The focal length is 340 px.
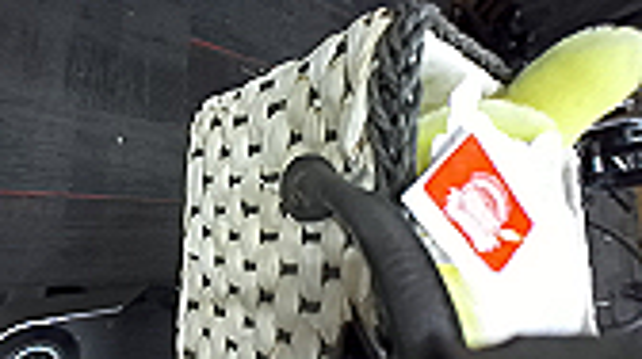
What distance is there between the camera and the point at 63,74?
2.378 ft

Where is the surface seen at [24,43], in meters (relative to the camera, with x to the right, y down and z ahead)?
(-0.592, -0.295, 0.690)

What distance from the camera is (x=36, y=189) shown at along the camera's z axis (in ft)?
2.21

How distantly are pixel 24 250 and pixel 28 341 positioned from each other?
0.29 metres

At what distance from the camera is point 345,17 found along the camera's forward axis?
1.36 metres

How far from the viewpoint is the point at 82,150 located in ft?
2.40

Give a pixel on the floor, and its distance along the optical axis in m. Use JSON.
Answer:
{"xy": [93, 116], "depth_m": 0.752}

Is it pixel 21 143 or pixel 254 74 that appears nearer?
pixel 21 143

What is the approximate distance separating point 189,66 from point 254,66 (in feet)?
0.68

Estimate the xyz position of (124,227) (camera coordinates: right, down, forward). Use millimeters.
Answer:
(-430, 85, 763)

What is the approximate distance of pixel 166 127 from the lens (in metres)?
0.85

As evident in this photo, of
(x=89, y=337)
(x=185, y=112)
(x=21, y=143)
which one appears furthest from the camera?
(x=185, y=112)

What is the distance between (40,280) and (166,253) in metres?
0.24

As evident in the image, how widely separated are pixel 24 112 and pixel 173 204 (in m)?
0.34

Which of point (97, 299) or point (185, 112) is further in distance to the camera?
point (185, 112)

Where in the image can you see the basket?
[254, 246]

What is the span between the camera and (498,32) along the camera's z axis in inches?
70.25

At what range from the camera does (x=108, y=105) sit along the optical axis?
774mm

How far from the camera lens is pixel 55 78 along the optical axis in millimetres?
716
